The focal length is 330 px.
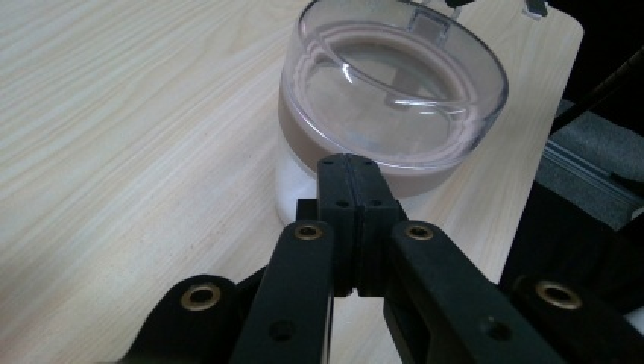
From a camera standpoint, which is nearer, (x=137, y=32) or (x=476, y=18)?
(x=137, y=32)

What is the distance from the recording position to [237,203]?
0.633ft

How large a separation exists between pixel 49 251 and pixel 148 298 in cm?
5.7

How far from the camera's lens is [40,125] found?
0.654ft

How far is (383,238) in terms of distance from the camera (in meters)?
0.083

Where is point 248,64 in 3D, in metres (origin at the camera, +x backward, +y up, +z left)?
(-0.252, 0.090, 0.055)

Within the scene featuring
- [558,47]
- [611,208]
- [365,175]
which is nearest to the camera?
[365,175]

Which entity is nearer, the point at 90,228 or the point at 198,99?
the point at 90,228

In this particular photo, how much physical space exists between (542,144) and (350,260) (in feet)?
0.820

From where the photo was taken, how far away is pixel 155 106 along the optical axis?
21.9 centimetres

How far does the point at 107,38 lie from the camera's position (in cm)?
24.4

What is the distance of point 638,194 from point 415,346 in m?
1.435

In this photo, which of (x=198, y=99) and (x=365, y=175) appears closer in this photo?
(x=365, y=175)

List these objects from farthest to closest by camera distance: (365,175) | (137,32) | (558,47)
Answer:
(558,47) > (137,32) > (365,175)

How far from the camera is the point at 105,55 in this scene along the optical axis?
235 millimetres

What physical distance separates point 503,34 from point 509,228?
0.220 meters

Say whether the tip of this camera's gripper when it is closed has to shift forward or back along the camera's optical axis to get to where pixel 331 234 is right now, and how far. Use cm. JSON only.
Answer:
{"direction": "back", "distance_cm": 3.7}

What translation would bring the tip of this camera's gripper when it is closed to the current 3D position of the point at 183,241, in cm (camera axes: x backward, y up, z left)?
(-6.5, -2.6, 8.5)

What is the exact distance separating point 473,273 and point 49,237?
200 mm

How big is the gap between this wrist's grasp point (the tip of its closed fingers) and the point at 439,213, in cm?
12.0

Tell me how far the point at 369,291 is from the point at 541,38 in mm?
374

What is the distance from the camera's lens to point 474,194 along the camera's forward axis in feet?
0.740

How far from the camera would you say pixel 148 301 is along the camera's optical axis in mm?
161

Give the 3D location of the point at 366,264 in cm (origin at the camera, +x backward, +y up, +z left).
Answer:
(-8.5, -2.2, -1.2)

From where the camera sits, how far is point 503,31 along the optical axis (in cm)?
33.1

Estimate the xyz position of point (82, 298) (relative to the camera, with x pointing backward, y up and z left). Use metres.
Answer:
(-0.157, -0.056, 0.114)

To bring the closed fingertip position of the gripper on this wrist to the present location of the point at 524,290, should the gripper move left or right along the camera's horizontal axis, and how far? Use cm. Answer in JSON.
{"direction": "right", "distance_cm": 2.6}
